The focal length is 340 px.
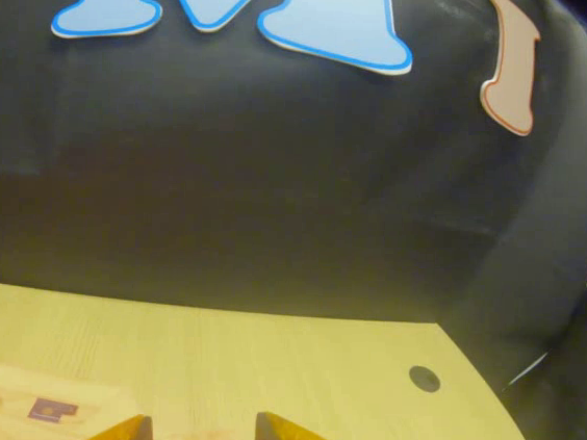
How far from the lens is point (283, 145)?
33.5 cm

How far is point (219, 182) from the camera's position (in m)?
0.335

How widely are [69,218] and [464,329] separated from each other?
2.176 feet

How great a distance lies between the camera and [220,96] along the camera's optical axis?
296mm

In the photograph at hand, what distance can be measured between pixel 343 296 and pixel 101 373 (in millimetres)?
336

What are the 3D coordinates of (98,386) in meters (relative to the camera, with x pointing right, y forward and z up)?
(-0.173, 0.228, -0.170)

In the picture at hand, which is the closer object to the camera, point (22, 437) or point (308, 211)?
point (22, 437)

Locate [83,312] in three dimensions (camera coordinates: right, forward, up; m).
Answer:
(-0.244, 0.318, -0.118)

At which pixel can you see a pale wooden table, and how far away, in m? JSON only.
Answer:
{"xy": [202, 356], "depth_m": 0.322}

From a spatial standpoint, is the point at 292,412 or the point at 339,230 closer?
the point at 292,412

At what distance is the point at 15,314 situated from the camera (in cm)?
26.7

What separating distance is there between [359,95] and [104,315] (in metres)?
0.405

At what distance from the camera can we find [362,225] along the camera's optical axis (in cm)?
40.9

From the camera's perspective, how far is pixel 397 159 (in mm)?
378

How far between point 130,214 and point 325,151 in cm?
22.1

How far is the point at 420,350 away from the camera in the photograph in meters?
0.459

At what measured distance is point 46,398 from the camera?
0.609 feet

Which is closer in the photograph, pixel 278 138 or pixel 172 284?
pixel 278 138
